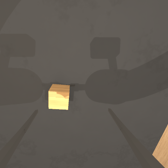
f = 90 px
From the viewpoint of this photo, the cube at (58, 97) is 17.3 centimetres away.
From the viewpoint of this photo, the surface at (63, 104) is 18.0 centimetres away.
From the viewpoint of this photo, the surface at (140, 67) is 22.1 centimetres away.
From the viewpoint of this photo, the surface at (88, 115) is 25.2 centimetres away.
